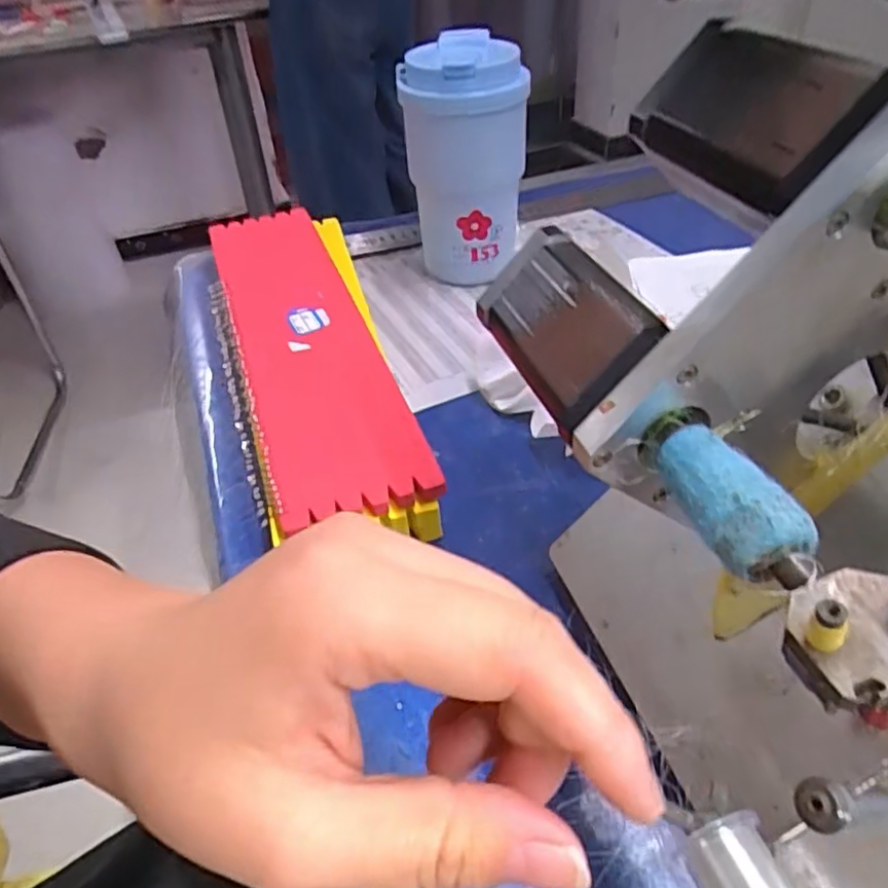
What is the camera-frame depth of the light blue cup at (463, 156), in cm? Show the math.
Edge pixels: (463, 29), (463, 285)
Actual size across the line of sight ≈ 18.5 cm
Size in the image = 285 − 29 = 256 px
Focal length ≈ 680 px
Distance from the camera = focal length × actual size / size in the image = 680 × 18.5 / 256 = 49.1 cm
